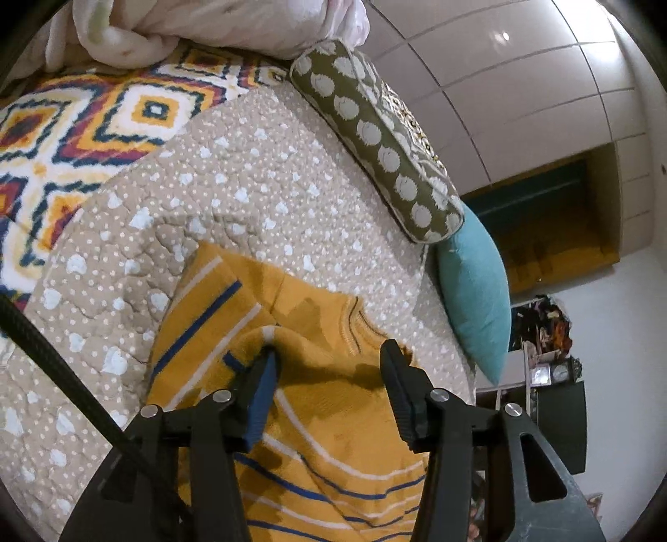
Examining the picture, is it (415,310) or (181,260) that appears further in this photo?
(415,310)

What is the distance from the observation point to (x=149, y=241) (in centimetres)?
14.4

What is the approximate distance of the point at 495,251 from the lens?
20.97 inches

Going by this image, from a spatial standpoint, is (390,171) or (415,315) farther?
(415,315)

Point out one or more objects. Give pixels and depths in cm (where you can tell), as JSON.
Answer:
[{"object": "yellow striped sweater", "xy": [334, 417]}, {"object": "teal pillow", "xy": [475, 288], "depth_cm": 43.5}, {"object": "dotted quilt", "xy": [250, 188], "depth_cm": 22.9}]

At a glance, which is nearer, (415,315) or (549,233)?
(415,315)

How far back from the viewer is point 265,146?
10.11 inches

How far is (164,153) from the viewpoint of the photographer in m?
0.162

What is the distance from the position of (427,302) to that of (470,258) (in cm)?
11.6

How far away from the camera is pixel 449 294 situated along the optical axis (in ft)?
1.580

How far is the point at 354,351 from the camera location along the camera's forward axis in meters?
0.256

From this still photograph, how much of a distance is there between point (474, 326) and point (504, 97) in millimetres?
1852

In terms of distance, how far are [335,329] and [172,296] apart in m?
0.153

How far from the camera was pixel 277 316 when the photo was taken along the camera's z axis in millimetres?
199

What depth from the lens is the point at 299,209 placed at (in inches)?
10.76

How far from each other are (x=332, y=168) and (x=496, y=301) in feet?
1.439

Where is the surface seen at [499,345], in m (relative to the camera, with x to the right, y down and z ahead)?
(0.408, 0.162, 0.515)

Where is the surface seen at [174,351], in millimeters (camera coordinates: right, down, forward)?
(-95, 44, 129)
